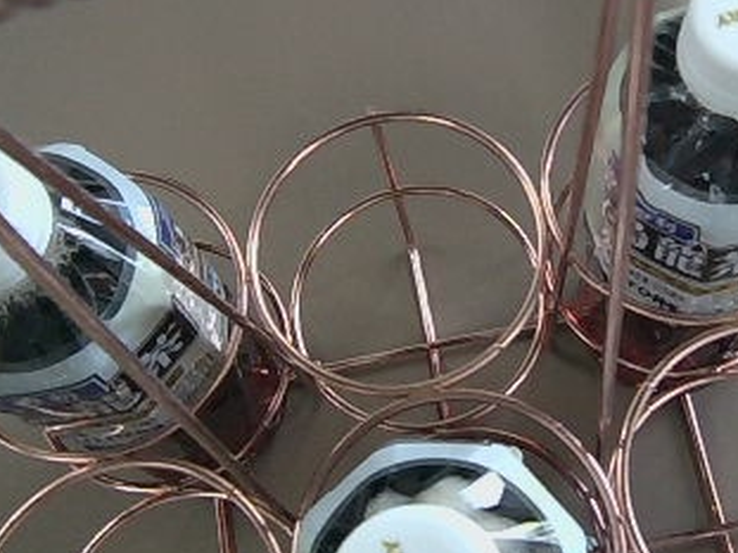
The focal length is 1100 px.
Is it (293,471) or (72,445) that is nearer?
(72,445)

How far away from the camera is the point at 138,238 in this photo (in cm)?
21.9

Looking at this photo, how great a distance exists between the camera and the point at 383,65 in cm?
47.1

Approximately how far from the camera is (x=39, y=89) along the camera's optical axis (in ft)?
1.608

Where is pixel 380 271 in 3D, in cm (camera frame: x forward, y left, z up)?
(44.0, -0.5, 0.2)

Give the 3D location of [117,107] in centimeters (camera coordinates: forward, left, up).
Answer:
(48.1, 10.6, 7.2)

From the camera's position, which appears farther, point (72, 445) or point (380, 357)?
point (380, 357)

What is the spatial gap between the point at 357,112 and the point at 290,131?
29 millimetres

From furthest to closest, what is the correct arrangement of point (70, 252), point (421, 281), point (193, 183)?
point (193, 183) → point (421, 281) → point (70, 252)

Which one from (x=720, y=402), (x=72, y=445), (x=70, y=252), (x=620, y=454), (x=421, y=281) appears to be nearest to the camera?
(x=70, y=252)

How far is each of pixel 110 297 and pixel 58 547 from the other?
0.656 feet

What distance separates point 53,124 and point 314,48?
0.115 m

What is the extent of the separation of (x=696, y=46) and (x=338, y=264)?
24.3 centimetres

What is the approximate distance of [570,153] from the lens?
446 mm

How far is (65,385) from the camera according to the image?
10.15 inches

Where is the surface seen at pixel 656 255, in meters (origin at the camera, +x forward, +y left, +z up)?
(0.275, -0.073, 0.005)

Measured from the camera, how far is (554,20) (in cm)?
46.6

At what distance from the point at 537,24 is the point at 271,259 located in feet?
0.496

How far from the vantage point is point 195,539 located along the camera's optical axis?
1.361 feet

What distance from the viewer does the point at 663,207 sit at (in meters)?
0.250

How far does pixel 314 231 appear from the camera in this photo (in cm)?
45.0

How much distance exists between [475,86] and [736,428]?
6.91 inches
